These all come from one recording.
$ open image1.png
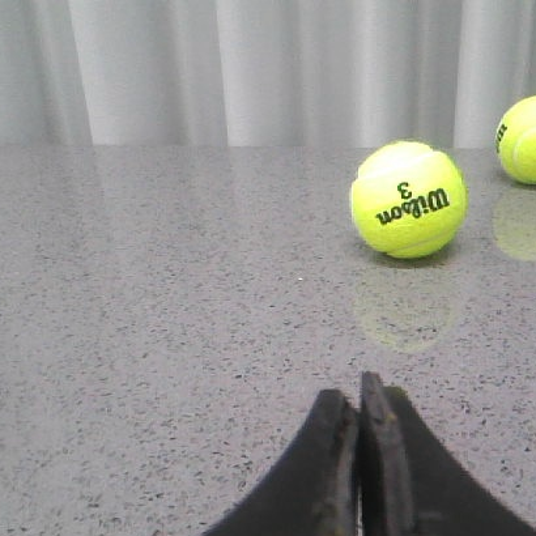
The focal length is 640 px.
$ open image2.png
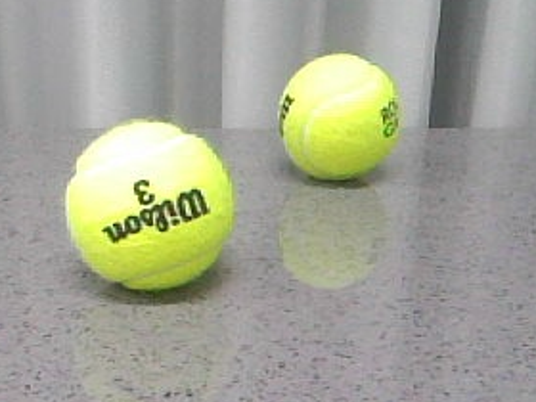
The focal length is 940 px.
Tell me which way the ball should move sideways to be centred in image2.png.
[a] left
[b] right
b

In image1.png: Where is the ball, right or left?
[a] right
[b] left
a

